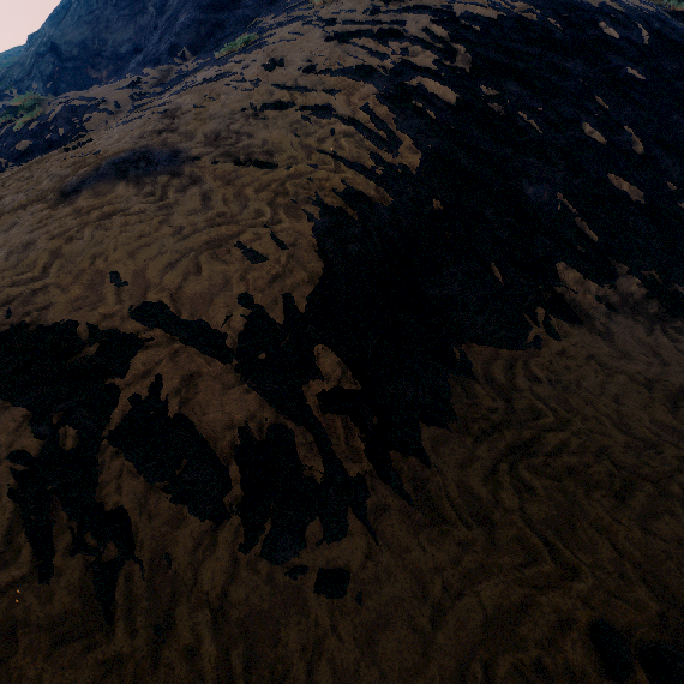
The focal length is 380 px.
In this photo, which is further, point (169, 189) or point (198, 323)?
point (169, 189)

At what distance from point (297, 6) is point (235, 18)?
368cm

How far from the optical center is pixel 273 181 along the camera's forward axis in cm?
424

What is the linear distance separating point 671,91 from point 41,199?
10578 mm

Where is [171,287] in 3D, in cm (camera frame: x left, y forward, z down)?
(136, 304, -43)

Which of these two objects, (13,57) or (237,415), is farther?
(13,57)

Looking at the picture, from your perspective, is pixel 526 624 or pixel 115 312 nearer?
pixel 526 624

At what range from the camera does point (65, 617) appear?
190 centimetres

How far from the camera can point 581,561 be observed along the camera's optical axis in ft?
7.68

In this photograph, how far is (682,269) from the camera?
5.22 metres

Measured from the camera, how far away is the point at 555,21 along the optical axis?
7.79 meters

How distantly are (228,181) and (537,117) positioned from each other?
5.27m

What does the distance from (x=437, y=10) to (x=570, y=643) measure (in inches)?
404

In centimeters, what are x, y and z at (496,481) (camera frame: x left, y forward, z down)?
(-115, 287, 105)

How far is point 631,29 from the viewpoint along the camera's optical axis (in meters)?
7.92

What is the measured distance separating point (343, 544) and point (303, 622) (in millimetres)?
430

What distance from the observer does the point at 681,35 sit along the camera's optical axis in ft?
26.7

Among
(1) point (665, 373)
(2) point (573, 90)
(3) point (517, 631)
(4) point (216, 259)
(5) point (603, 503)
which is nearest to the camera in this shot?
(3) point (517, 631)

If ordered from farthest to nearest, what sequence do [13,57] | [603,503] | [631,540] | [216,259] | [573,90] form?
1. [13,57]
2. [573,90]
3. [216,259]
4. [603,503]
5. [631,540]

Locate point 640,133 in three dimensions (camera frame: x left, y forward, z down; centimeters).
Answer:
(-509, 661, -355)

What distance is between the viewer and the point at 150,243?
3.46 m

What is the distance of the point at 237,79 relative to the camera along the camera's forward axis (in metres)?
6.92

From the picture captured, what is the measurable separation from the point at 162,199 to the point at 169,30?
15730mm
